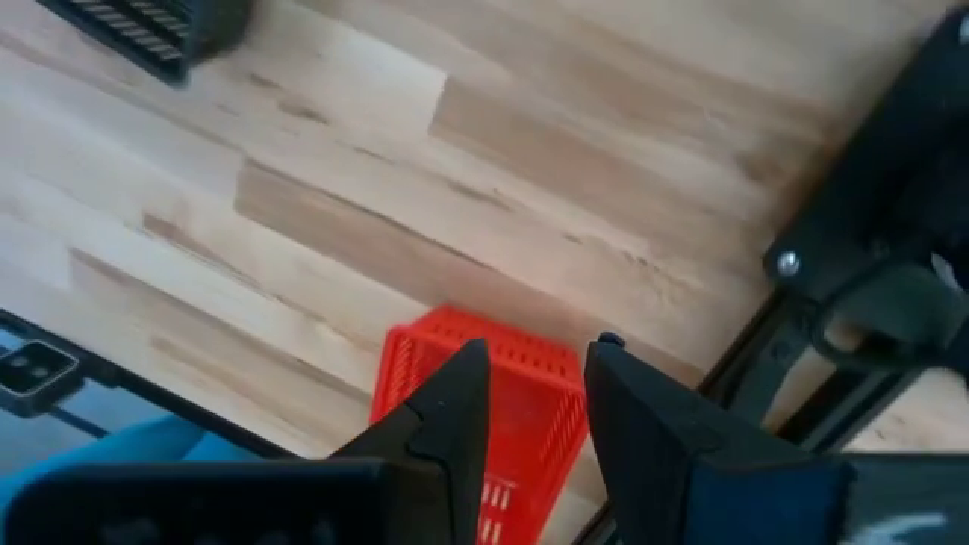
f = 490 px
<question>To get the red basket located at <539, 424> to the black basket located at <167, 32>, which way does it have to go in the frame: down or up?</question>
<answer>up</answer>
<question>which way does the red basket located at <539, 424> need to move to get to the black basket located at <167, 32>? left or right?</question>
<answer>left</answer>
